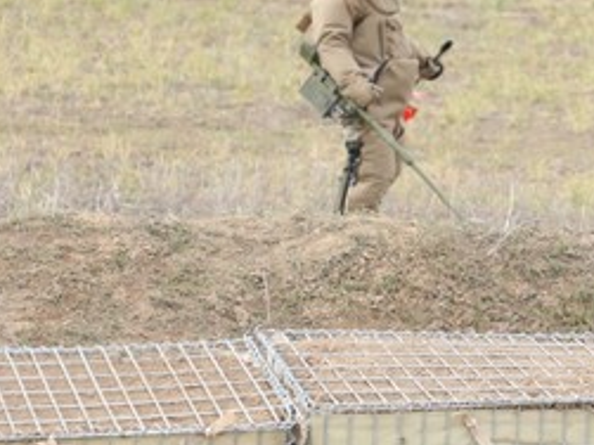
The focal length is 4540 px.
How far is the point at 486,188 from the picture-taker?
28464 millimetres

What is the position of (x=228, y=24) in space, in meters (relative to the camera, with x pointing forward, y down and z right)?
(41.63, -1.81, -0.63)

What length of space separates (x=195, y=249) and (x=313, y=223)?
73 centimetres

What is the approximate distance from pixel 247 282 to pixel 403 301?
2.17 feet

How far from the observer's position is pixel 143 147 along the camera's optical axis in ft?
102

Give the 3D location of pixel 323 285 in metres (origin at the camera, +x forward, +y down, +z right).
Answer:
(18.86, 0.26, 0.11)

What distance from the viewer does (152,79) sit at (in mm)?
36071

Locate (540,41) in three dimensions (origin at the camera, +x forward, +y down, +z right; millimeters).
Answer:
(41510, -1657, 2229)

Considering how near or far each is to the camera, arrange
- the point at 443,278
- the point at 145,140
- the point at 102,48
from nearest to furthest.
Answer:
the point at 443,278 → the point at 145,140 → the point at 102,48

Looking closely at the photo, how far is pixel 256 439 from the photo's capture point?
11371mm

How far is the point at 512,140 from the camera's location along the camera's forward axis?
1289 inches

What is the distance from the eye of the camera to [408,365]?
43.3ft

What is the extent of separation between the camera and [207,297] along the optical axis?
18730 mm

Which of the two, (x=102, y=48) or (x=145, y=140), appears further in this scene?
(x=102, y=48)

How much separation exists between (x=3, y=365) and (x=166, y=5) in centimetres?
3043

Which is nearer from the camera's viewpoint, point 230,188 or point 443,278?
point 443,278

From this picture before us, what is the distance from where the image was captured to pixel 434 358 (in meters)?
13.5

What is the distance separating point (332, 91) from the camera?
21.0 m

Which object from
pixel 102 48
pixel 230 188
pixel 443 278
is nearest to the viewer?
pixel 443 278

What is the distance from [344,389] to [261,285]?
655cm

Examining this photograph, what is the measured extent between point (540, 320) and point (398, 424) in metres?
7.41

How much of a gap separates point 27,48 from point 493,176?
30.3 feet
